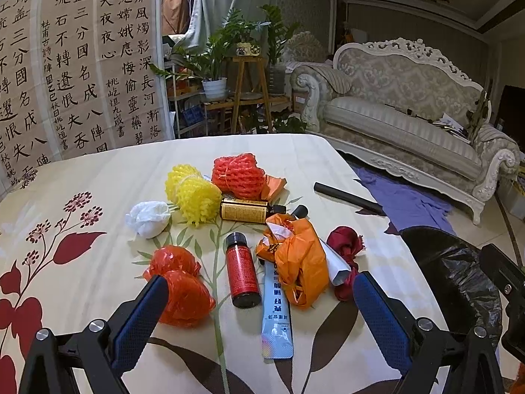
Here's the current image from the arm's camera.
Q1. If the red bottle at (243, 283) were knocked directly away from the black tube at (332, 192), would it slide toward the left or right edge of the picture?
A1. left

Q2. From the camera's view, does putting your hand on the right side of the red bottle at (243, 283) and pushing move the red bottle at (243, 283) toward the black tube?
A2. no

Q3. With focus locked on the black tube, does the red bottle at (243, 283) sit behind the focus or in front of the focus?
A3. in front of the focus

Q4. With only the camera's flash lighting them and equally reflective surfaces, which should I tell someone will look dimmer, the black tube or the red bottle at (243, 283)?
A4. the black tube

